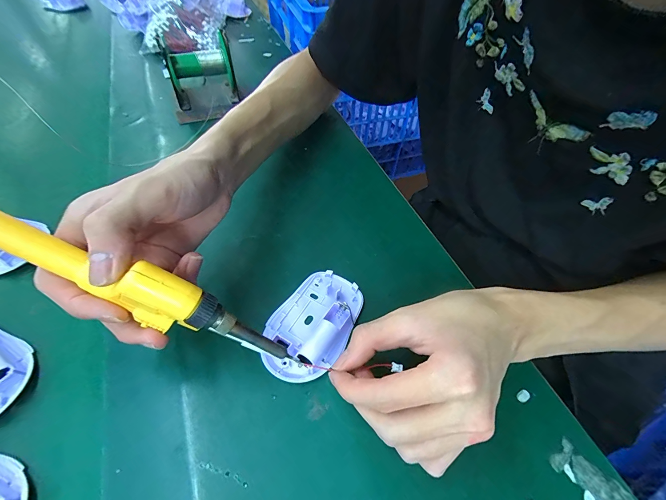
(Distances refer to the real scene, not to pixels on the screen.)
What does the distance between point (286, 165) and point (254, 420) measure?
0.275 meters

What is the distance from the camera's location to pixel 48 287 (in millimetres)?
160

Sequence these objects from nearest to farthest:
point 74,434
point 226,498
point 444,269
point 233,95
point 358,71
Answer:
1. point 226,498
2. point 74,434
3. point 444,269
4. point 358,71
5. point 233,95

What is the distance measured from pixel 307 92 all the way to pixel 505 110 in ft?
0.673

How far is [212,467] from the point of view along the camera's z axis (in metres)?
0.187

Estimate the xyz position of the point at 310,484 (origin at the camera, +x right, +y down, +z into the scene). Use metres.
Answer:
(-0.014, 0.146, 0.187)

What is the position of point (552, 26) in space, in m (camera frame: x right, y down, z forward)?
(0.139, -0.142, 0.190)

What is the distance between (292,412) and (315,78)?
13.45 inches

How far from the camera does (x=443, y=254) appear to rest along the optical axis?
0.978 ft

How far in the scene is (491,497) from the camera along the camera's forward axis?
0.188 metres

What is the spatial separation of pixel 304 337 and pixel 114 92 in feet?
1.501

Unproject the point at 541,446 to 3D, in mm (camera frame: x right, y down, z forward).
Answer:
(142, 134, 204)

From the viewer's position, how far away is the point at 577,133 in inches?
8.74

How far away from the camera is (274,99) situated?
11.53 inches

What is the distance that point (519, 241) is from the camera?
300 millimetres

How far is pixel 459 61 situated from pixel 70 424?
0.422 meters

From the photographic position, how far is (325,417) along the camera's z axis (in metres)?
0.208

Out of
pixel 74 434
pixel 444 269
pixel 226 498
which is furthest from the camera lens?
pixel 444 269

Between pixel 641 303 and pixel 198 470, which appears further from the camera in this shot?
pixel 641 303

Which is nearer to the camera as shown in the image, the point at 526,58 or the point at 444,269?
the point at 526,58

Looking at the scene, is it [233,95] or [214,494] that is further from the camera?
[233,95]

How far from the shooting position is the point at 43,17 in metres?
0.594

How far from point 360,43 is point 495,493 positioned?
1.284 ft
